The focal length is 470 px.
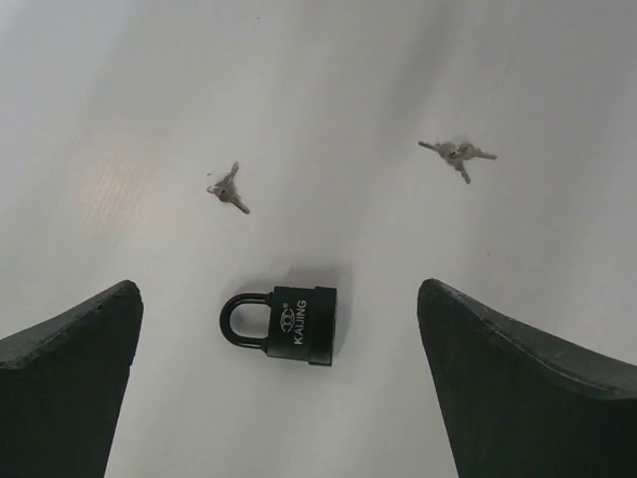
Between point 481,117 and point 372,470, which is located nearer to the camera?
point 372,470

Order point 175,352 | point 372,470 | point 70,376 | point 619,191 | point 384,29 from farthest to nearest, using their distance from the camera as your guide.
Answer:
point 384,29, point 619,191, point 175,352, point 372,470, point 70,376

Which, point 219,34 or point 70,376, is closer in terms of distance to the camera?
point 70,376

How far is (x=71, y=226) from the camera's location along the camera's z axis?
0.391m

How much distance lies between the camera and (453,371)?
122 millimetres

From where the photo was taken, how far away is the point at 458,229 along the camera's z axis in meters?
0.391

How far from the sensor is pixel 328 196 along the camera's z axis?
0.400 m

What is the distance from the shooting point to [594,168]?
407mm

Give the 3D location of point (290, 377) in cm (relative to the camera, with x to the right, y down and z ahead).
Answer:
(-2.2, 10.5, 35.5)

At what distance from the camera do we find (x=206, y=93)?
43.2 centimetres

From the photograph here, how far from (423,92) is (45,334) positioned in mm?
399

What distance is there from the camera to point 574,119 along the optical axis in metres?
0.421

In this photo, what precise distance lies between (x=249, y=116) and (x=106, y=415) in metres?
0.347

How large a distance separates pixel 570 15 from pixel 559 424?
1.610ft

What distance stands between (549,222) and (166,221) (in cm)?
31.9

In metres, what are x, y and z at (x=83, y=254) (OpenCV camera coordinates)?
(-0.202, 0.013, 0.384)

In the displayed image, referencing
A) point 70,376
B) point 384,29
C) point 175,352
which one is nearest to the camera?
point 70,376

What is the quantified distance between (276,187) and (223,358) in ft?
0.489

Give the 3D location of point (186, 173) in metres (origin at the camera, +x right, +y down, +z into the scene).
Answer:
(-0.118, -0.058, 0.406)

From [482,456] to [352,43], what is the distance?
414mm

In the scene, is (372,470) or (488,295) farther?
(488,295)

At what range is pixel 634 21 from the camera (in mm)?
453

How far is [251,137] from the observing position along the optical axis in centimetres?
41.7
